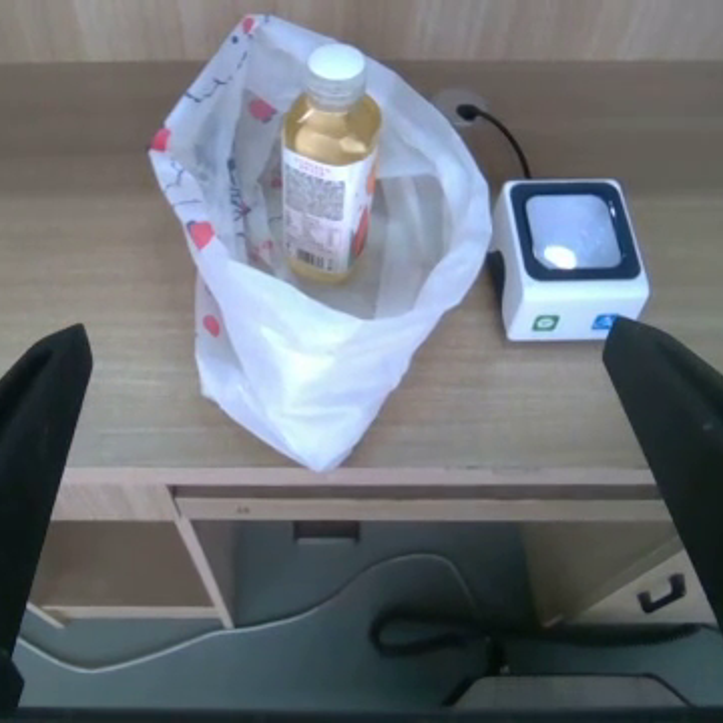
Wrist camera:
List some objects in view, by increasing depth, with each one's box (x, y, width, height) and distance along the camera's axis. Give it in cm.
1. white plastic bag: [151, 16, 341, 456]; 38.4 cm
2. white scanner box: [490, 179, 159, 162]; 47.6 cm
3. black cable: [370, 609, 345, 50]; 107.3 cm

